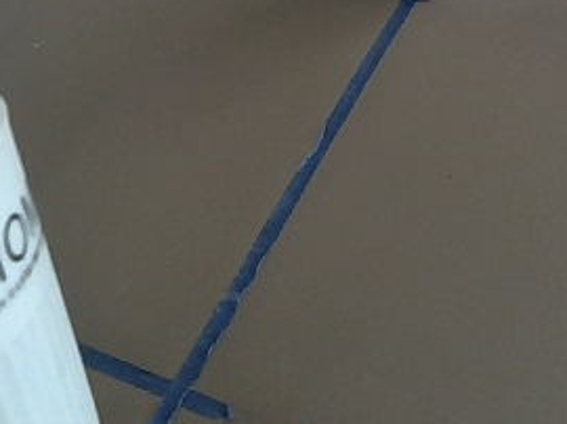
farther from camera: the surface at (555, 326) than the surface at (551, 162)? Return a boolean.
False

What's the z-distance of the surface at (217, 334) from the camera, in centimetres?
About 47.1 cm.

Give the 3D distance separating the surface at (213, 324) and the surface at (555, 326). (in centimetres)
About 16.2 cm.

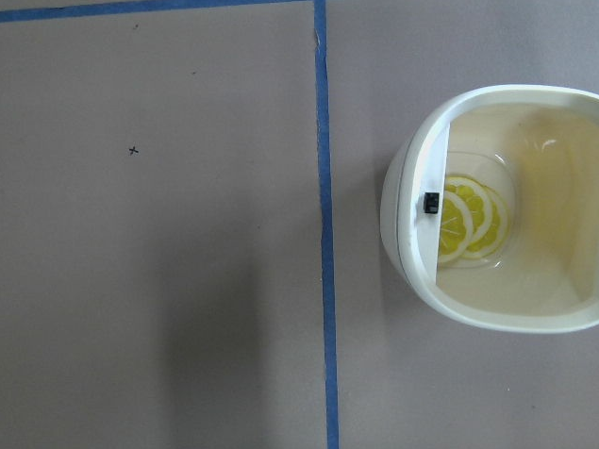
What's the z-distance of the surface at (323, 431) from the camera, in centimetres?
About 38.3 cm.

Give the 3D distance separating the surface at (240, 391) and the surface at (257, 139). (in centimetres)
About 22.3 cm.

